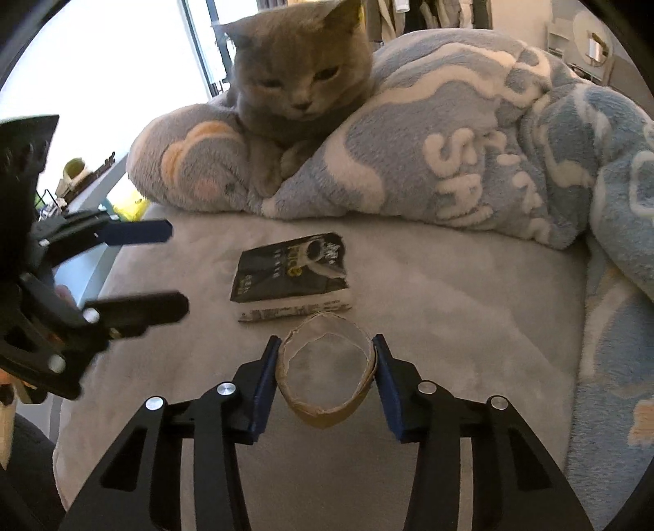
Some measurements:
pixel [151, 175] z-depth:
17.4cm.
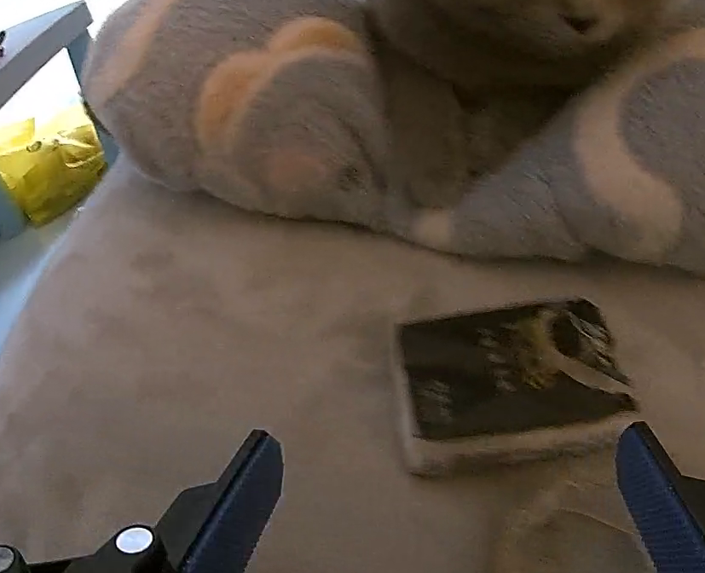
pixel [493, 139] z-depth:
19.7cm.
